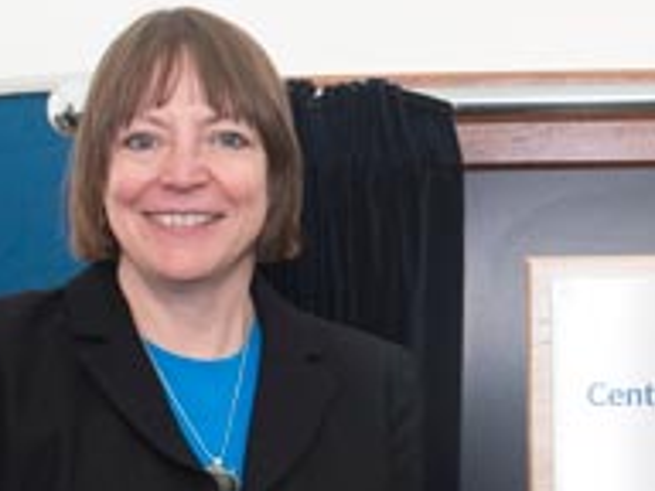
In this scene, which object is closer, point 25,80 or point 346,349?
point 346,349

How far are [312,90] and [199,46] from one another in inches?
16.5

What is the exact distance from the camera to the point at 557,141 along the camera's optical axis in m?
2.27

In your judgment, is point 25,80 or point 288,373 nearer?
point 288,373

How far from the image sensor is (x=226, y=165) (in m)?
1.88

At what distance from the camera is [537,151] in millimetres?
2274

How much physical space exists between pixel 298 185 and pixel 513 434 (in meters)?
0.50

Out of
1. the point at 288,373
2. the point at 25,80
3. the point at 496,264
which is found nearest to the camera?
the point at 288,373

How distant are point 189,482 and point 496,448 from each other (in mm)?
567

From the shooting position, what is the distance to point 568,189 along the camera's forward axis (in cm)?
228

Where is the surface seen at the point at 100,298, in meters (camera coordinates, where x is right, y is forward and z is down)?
(-0.25, 1.97, 0.06)

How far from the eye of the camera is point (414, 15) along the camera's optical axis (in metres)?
3.55

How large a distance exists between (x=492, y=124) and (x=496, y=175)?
71 mm

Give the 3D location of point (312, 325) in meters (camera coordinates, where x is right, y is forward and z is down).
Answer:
(-0.01, 2.00, 0.09)

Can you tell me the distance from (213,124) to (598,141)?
60cm

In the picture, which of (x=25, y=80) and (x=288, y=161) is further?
(x=25, y=80)

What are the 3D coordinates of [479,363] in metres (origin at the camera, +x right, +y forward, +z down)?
(0.21, 2.29, 0.16)

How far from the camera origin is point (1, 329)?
1953 mm

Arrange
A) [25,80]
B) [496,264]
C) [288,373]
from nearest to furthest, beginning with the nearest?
[288,373], [496,264], [25,80]

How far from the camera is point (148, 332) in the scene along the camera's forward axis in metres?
1.98

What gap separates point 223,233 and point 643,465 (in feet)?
2.26

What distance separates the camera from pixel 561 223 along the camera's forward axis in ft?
7.48

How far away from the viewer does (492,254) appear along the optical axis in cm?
230
